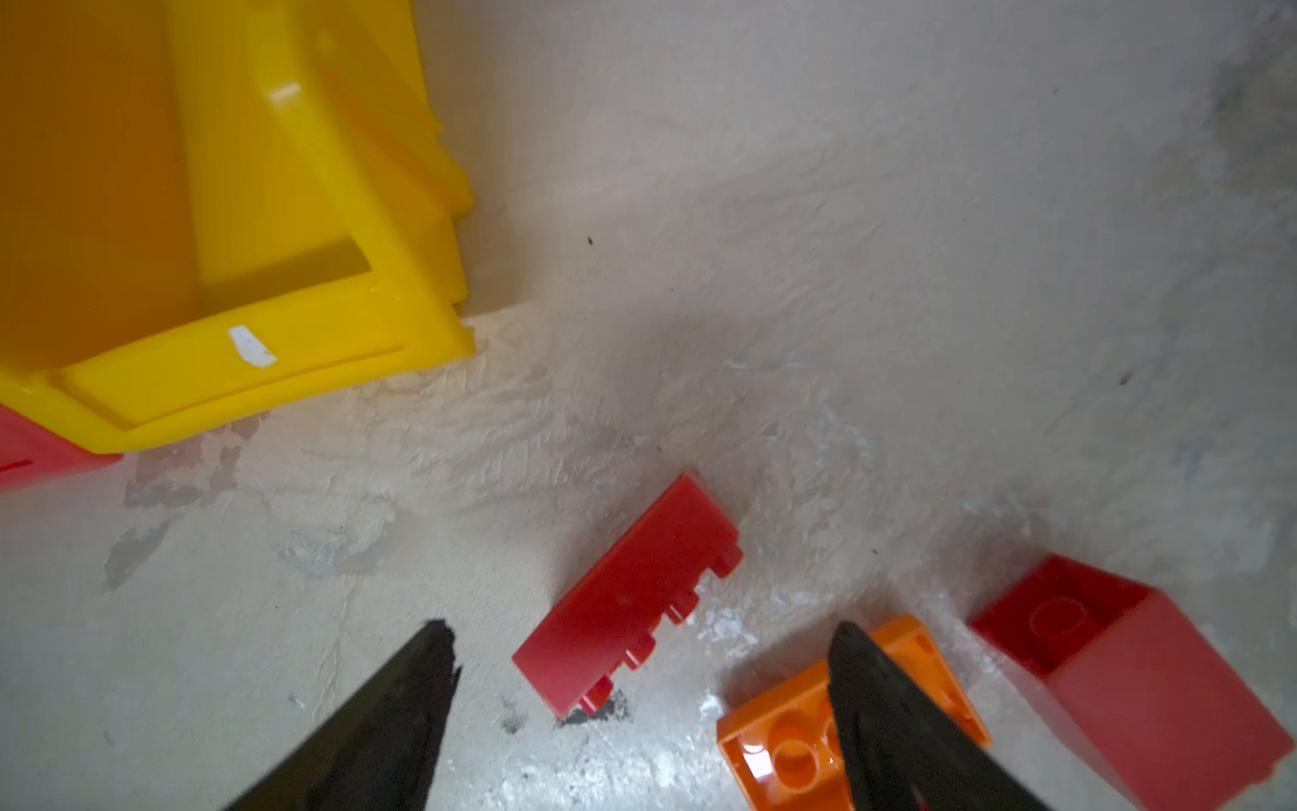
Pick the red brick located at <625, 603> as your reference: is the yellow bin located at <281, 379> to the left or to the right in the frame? left
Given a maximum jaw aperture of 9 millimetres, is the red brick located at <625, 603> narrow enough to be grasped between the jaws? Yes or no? no
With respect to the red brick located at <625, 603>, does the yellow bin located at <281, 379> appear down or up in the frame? up
